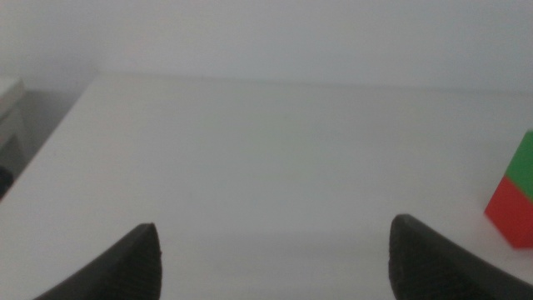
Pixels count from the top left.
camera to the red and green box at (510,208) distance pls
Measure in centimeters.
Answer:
36.1 cm.
